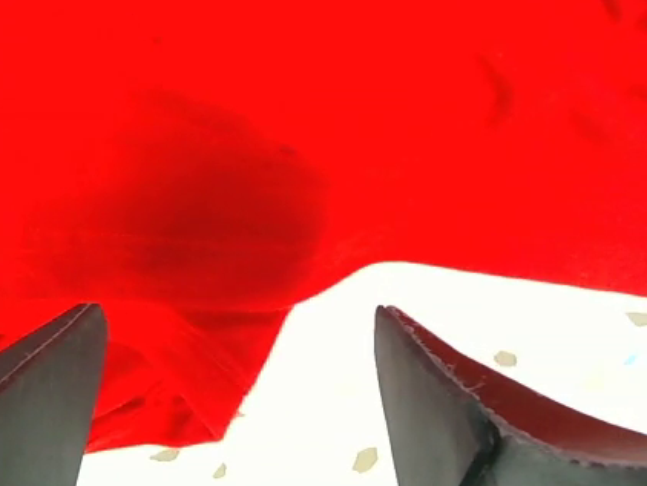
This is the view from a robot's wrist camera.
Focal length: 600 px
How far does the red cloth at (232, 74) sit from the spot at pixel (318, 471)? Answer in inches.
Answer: 6.9 in
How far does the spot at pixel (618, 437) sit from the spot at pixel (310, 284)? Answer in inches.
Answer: 6.1 in
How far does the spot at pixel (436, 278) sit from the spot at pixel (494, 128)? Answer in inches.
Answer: 2.4 in
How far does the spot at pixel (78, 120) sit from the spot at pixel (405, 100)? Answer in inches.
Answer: 4.3 in
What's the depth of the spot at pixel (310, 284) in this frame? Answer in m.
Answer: 0.224 m
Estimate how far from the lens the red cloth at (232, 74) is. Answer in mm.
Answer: 190 mm
